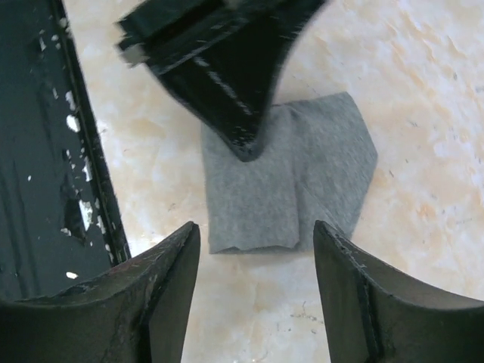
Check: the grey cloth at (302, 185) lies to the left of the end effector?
nope
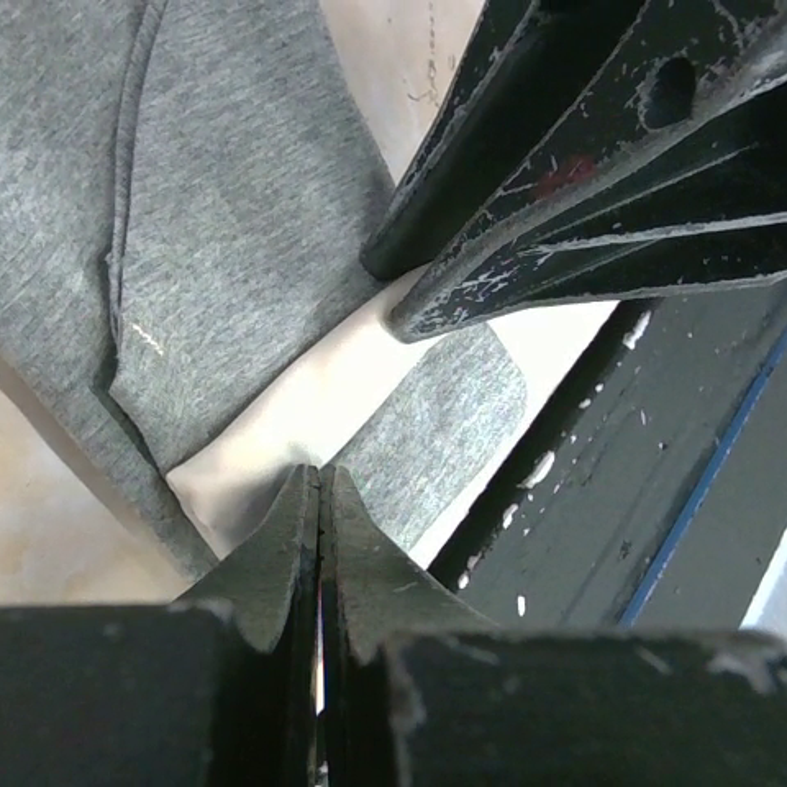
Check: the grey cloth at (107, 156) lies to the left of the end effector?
yep
